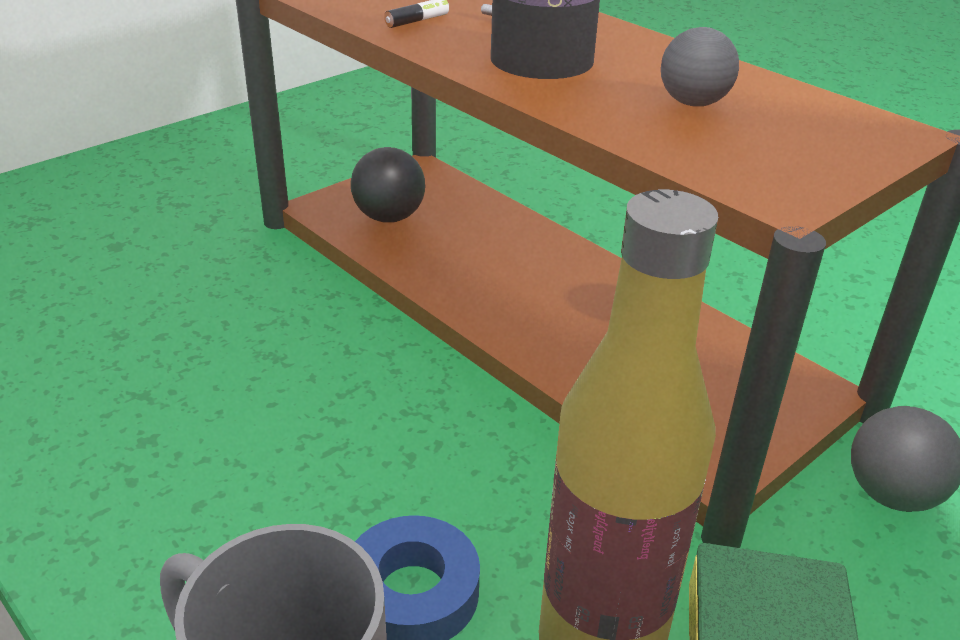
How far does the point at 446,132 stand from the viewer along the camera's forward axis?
0.90 metres

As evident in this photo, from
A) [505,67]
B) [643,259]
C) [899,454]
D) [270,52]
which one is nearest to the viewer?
[643,259]

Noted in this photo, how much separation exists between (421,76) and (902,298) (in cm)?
29.7

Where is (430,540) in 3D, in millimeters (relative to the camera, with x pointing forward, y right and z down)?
(467, -25, 110)

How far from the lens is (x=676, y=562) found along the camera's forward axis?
1.248ft

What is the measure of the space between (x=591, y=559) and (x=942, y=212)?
27.1 centimetres

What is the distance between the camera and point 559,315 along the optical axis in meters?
0.63

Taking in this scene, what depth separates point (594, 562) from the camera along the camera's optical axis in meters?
0.38

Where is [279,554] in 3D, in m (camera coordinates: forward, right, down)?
(0.364, -0.078, 0.091)

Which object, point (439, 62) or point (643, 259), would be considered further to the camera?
point (439, 62)

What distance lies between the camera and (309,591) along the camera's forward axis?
37.8 cm

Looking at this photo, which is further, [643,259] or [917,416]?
[917,416]

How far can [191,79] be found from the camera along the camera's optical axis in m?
0.89

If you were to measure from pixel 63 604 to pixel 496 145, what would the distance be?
0.56 metres

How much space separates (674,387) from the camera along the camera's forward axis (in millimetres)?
333

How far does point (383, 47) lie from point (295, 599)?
326mm

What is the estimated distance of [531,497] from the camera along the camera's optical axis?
1.700ft
